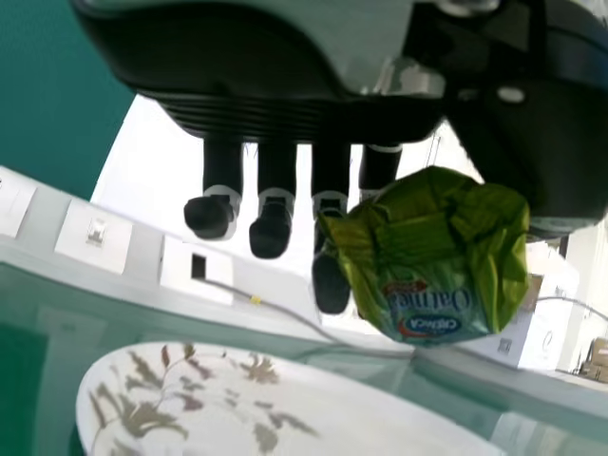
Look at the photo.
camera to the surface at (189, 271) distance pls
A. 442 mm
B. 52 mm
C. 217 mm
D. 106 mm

A

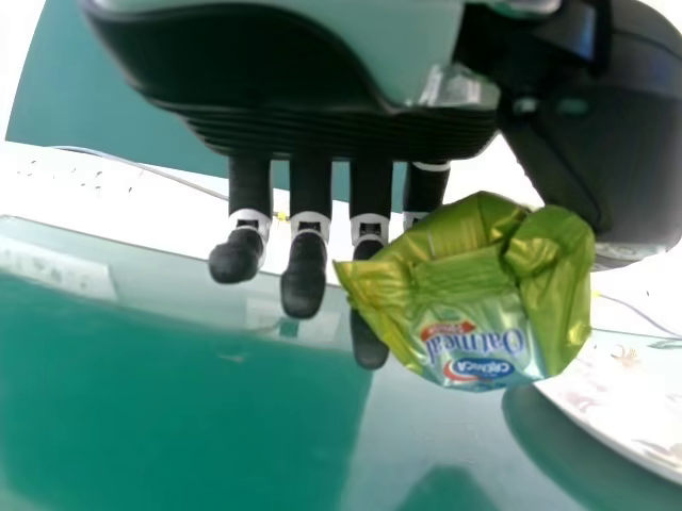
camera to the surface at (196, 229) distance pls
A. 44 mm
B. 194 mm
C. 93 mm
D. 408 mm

D

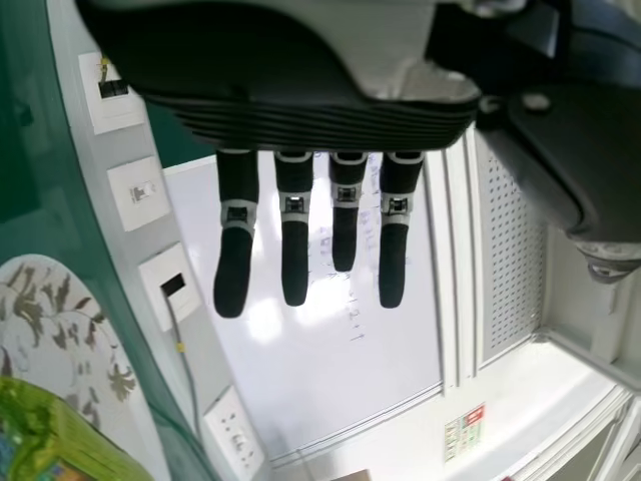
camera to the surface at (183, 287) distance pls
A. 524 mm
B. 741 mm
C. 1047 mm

A

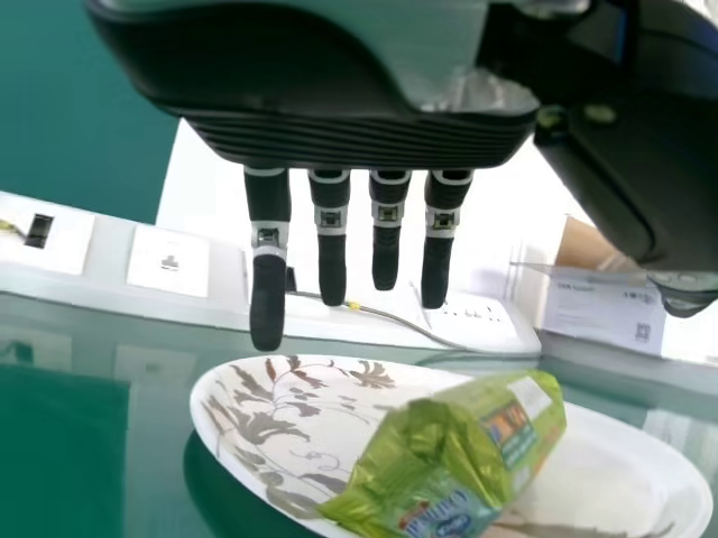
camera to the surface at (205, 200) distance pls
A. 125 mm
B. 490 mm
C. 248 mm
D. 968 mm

B

